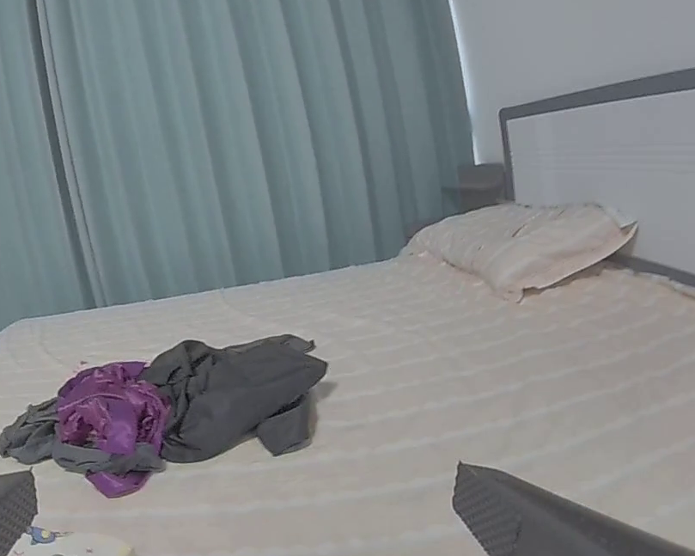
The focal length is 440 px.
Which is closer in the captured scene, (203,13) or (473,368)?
(473,368)

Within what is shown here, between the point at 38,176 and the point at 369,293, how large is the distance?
150.7 cm

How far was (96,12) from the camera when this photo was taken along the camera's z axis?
1.475 m

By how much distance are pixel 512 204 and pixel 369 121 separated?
67.5 cm

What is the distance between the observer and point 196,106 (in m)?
1.661

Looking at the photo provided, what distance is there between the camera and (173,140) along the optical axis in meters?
1.676

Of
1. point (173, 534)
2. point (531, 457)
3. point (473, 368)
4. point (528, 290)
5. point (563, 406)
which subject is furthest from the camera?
point (528, 290)

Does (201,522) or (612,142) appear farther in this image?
(612,142)

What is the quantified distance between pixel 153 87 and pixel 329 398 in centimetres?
151.6

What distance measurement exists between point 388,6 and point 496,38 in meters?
0.500

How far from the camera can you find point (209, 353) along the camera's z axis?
0.741m

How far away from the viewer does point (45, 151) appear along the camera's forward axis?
157.2 centimetres

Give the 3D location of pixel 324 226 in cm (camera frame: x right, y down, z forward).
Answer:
(-9.4, -21.5, 188.2)

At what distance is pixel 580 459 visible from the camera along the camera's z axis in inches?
19.92

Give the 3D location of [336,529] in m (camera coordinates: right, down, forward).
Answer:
(-0.002, 0.271, 0.452)

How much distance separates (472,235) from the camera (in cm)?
134.4

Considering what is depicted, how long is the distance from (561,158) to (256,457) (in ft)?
4.039

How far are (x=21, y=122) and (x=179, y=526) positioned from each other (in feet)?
6.167

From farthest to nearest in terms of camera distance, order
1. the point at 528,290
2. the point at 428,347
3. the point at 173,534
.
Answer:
the point at 528,290, the point at 428,347, the point at 173,534

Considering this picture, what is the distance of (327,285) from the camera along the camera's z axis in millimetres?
1391

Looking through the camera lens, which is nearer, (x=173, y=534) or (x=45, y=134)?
(x=173, y=534)

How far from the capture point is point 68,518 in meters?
0.455

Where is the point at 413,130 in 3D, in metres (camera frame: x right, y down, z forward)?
(0.300, -0.626, 1.894)
